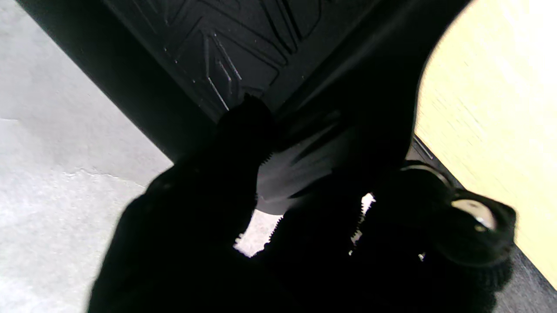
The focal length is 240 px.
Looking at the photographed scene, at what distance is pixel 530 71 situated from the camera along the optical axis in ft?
0.650

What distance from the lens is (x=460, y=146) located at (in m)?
0.283

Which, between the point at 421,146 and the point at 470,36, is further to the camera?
the point at 421,146

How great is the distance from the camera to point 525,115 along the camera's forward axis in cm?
22.0

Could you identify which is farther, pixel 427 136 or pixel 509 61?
pixel 427 136

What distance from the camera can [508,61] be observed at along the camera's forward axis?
20.3cm

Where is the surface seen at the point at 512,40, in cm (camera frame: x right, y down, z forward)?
(19.2, -9.9, 19.3)

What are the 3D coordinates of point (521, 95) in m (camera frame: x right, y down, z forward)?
(0.218, -0.058, 0.213)

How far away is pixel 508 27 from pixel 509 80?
0.048 metres

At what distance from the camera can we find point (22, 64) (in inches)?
7.30

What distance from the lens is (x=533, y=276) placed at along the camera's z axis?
0.337 metres

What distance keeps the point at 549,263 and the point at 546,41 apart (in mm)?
300

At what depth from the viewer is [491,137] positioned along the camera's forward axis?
25.3 centimetres

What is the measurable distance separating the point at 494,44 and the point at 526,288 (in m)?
0.372

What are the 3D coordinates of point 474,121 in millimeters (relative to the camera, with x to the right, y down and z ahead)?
(208, -41, 254)

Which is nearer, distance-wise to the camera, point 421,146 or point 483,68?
point 483,68

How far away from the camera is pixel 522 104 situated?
0.710 feet

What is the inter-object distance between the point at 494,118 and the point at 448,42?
0.302ft

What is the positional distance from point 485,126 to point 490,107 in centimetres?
2.3

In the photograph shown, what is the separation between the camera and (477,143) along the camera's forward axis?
26.8cm

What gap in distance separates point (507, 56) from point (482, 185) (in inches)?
6.52
